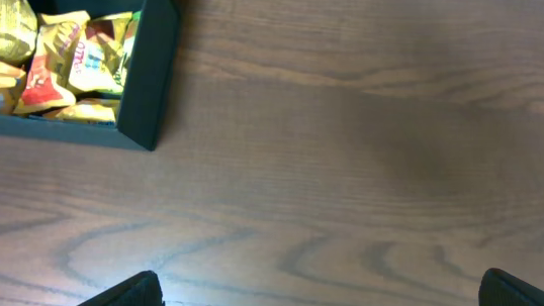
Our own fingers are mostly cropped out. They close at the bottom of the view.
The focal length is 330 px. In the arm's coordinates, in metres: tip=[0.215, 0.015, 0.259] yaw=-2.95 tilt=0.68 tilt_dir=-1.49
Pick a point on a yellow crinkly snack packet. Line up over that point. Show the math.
Yellow crinkly snack packet: pixel (46, 95)
Going straight down, the gripper lands at: (292, 267)
Gap right in the image ≈ -0.259 m
Gap up in the image ≈ 0.170 m
Image right, in the arm's axes = (cos(yaw), sin(yaw)) = (cos(-2.95), sin(-2.95)) = (-0.982, -0.190)
Image up, in the arm's axes = (-sin(yaw), cos(yaw)) = (0.190, -0.982)
Move = gap right × image right + gap up × image up = -0.259 × (-0.982, -0.190) + 0.170 × (0.190, -0.982) = (0.287, -0.118) m
Target = tip + move = (0.215, 0.015) + (0.287, -0.118) = (0.502, -0.103) m
Length of the move = √(0.287² + (-0.118)²) = 0.310 m
Lined up to begin with (within 0.02 m)? 0.310 ≥ 0.02, so no
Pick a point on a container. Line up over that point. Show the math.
Container: pixel (132, 134)
Going straight down, the gripper lands at: (292, 267)
Gap right in the image ≈ -0.161 m
Gap up in the image ≈ 0.125 m
Image right, in the arm's axes = (cos(yaw), sin(yaw)) = (cos(-2.95), sin(-2.95)) = (-0.982, -0.190)
Image up, in the arm's axes = (-sin(yaw), cos(yaw)) = (0.190, -0.982)
Move = gap right × image right + gap up × image up = -0.161 × (-0.982, -0.190) + 0.125 × (0.190, -0.982) = (0.182, -0.092) m
Target = tip + move = (0.215, 0.015) + (0.182, -0.092) = (0.397, -0.077) m
Length of the move = √(0.182² + (-0.092)²) = 0.204 m
Lined up to begin with (within 0.02 m)? 0.204 ≥ 0.02, so no
